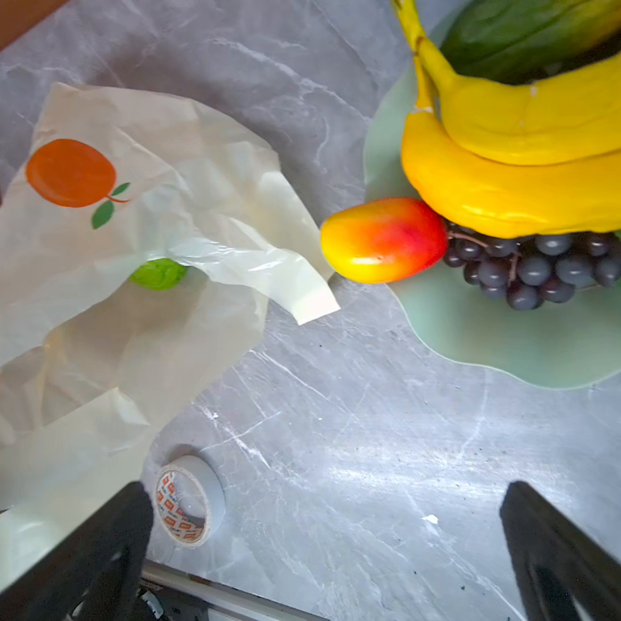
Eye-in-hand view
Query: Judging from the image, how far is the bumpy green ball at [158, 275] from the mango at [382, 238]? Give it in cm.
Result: About 27.2 centimetres
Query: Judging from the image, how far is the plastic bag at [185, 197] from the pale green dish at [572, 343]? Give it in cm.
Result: About 29.1 centimetres
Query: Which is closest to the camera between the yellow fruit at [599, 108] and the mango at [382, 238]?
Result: The yellow fruit
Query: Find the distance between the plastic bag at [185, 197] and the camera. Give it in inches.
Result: About 10.9 inches
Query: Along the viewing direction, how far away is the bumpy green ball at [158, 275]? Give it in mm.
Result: About 375 millimetres
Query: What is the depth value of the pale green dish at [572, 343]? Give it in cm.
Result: About 21.8 centimetres
